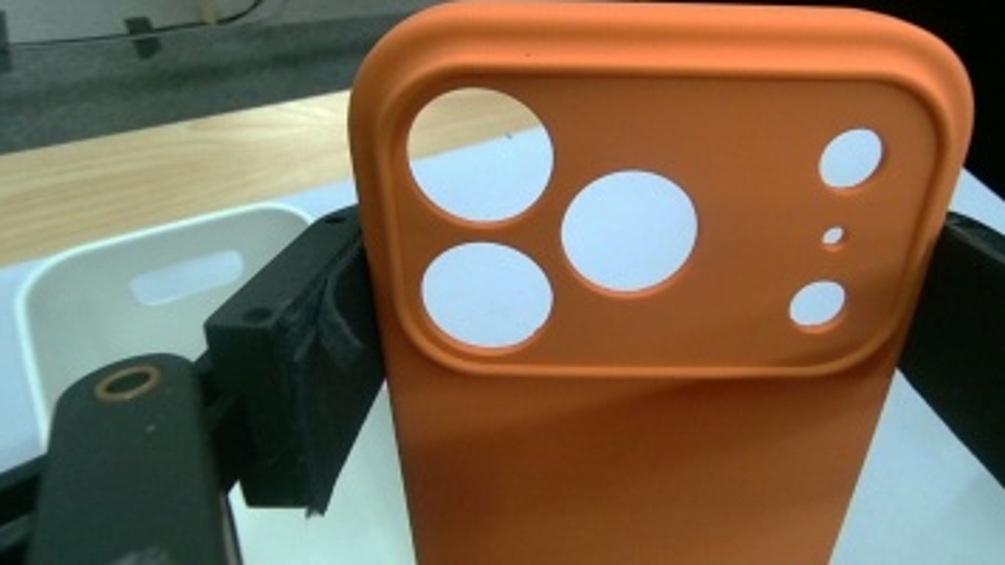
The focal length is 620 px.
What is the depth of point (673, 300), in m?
0.083
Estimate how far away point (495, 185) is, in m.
0.421
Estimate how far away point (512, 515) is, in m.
0.099
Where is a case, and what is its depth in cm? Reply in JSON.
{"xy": [653, 312], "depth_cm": 8.4}
